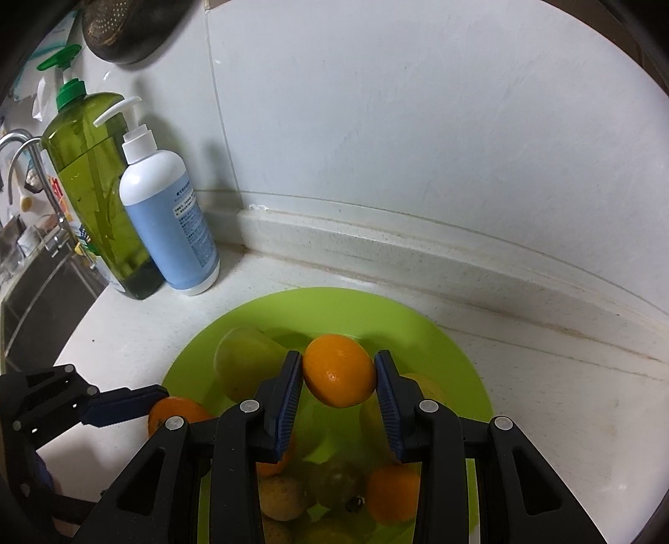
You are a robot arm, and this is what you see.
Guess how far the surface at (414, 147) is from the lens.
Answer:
about 14.6 cm
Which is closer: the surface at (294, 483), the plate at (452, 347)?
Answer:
the surface at (294, 483)
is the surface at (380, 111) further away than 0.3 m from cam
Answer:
no
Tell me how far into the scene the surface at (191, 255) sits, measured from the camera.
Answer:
about 19.3 cm
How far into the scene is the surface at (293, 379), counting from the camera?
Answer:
about 9.8 cm
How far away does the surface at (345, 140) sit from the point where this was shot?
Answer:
about 16.0 cm
